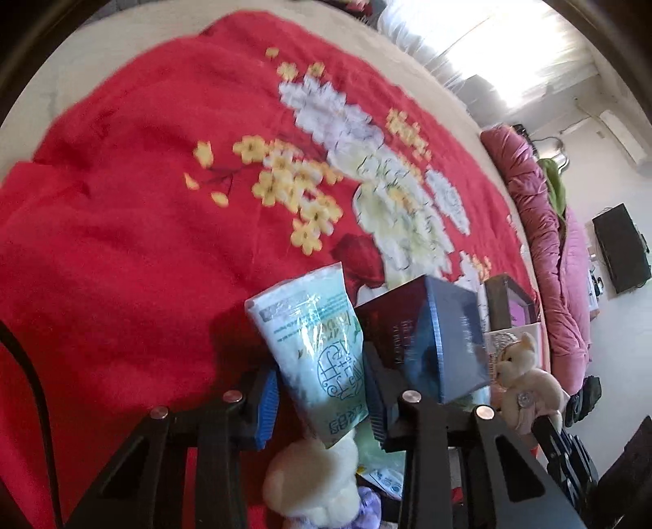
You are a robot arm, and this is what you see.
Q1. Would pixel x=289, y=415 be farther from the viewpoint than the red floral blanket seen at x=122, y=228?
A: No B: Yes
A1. B

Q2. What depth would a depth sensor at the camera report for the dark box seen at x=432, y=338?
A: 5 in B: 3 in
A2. A

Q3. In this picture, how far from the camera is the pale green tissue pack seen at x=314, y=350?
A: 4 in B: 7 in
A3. A

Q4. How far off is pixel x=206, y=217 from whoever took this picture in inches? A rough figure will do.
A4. 5 in.

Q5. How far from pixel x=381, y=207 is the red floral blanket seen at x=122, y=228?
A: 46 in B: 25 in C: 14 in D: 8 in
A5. D

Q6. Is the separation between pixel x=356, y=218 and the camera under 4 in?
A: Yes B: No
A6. B

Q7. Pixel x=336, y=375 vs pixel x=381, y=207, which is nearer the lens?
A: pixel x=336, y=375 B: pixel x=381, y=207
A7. A

